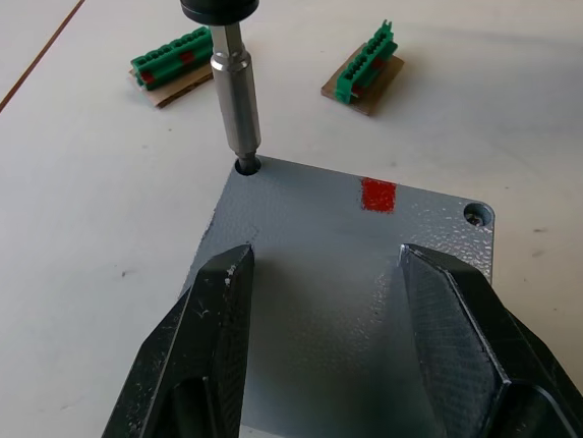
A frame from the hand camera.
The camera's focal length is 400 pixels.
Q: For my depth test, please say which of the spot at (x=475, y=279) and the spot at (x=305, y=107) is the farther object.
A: the spot at (x=305, y=107)
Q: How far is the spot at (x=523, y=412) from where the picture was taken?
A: 55 mm
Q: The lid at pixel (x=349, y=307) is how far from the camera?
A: 92 mm
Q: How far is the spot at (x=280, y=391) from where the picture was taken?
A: 84 mm
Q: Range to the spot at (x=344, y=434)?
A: 80 mm
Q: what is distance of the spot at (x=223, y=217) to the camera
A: 100 mm
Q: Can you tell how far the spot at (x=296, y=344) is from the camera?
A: 88 mm
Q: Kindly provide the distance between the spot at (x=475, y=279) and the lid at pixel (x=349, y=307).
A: 30 mm
